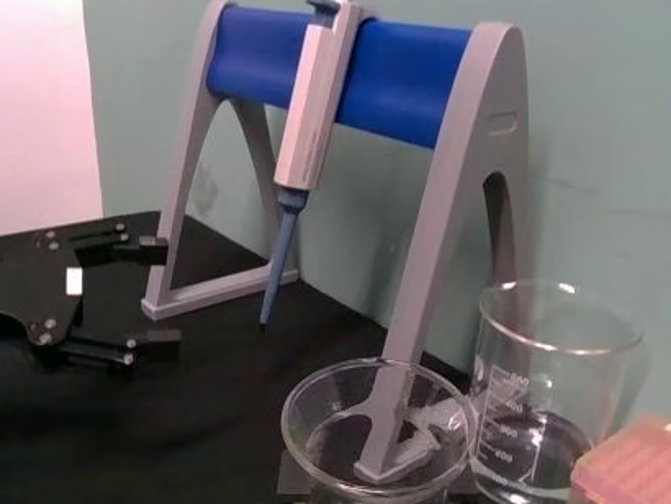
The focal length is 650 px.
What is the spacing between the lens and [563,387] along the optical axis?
351 millimetres

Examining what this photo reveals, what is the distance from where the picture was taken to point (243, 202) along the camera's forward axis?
75.0 centimetres

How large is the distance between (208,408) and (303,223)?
0.255 metres

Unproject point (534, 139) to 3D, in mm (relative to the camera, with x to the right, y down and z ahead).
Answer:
(135, -76, 438)

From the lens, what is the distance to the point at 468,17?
459mm

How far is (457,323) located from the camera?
1.722 ft

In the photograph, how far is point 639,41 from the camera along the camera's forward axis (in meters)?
0.371

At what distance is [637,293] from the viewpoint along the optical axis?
0.404m

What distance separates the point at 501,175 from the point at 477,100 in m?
0.055

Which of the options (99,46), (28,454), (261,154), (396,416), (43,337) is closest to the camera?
(396,416)

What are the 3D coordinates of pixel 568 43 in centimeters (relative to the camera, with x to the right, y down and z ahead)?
(14.7, -13.1, 40.5)

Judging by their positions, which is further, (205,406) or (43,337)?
(205,406)

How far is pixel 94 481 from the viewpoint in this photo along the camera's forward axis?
386mm

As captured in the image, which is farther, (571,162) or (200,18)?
(200,18)

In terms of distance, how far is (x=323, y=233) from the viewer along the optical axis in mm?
644

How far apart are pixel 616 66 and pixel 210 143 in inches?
19.83

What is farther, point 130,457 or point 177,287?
point 177,287

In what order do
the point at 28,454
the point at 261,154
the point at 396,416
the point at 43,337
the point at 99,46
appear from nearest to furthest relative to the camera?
the point at 396,416
the point at 43,337
the point at 28,454
the point at 261,154
the point at 99,46

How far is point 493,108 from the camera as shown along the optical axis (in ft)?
1.143

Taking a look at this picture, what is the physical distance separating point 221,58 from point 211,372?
9.90 inches

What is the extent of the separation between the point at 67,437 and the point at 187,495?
10.0cm

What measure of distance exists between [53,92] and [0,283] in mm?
738

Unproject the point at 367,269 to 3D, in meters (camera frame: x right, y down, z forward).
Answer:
(0.030, 0.016, 0.605)
